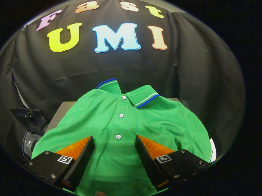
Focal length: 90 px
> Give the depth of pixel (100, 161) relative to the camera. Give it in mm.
Estimated at 94mm.
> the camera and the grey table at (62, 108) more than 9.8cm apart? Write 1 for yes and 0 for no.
1
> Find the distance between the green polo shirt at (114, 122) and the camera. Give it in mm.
Estimated at 153mm.
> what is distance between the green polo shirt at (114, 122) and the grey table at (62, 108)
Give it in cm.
Roughly 17.9cm in a straight line.
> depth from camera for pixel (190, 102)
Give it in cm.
It's about 69.5cm away.
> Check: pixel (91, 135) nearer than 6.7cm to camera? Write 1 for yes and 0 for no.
0
